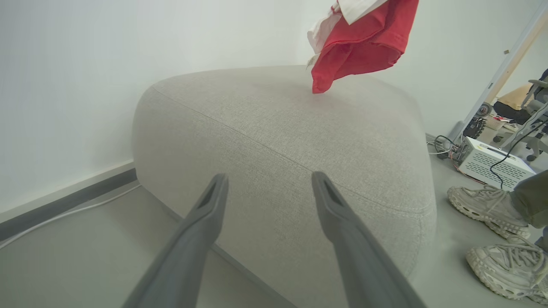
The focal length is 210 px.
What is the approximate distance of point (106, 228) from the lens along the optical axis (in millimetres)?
483

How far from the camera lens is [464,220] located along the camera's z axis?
0.77 m

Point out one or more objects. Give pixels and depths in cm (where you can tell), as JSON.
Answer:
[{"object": "hanging garment", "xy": [359, 47]}, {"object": "seat", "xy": [278, 141], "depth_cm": 29.6}, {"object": "white vented box", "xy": [483, 161], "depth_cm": 98.0}]

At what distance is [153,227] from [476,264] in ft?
2.88

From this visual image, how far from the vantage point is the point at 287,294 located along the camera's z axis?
1.080 feet

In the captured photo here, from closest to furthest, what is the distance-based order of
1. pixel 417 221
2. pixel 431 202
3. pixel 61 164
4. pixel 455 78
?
pixel 417 221 → pixel 431 202 → pixel 61 164 → pixel 455 78

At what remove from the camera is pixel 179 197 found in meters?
0.39

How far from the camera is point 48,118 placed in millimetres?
395

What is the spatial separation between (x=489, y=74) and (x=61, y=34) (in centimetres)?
167.5

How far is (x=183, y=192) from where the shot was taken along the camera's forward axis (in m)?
0.38

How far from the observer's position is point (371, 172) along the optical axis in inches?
10.64

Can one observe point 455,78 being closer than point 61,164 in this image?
No

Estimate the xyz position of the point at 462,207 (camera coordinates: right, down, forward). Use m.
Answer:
(0.740, 0.178, 0.801)

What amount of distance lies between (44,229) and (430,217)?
739 mm

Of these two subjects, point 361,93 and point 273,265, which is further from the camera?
point 361,93

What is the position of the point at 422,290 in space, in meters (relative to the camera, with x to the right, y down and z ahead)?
(0.371, 0.325, 0.510)

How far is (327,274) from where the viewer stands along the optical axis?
0.902 ft

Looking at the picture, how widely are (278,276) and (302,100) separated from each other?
0.30 meters
